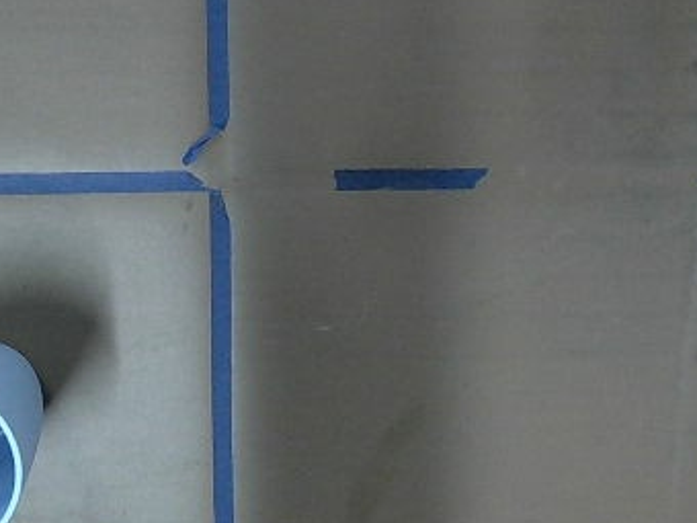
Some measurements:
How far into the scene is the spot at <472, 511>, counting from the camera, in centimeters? 50.1 centimeters
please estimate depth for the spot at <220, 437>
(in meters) 0.479 meters
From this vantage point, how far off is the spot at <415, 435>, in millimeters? 490 millimeters
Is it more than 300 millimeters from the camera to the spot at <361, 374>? yes
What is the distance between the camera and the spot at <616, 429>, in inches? 19.8 inches
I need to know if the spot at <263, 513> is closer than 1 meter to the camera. yes
